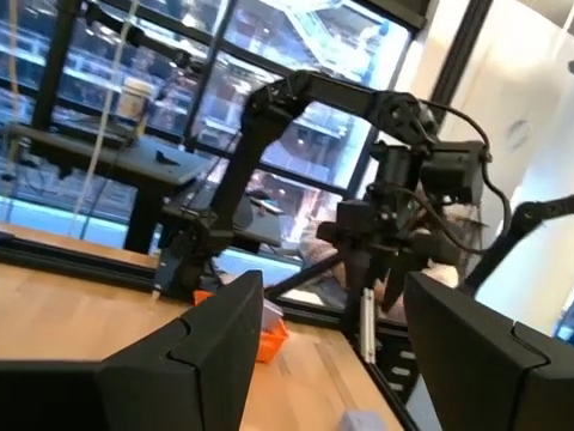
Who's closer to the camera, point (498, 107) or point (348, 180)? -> Point (498, 107)
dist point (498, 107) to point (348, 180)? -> 4.8 feet
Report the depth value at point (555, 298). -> 10.4 feet
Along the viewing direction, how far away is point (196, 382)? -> 0.2 feet
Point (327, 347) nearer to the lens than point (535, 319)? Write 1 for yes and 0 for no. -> 1
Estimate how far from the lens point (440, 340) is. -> 0.3 feet
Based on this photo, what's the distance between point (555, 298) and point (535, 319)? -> 0.8 feet
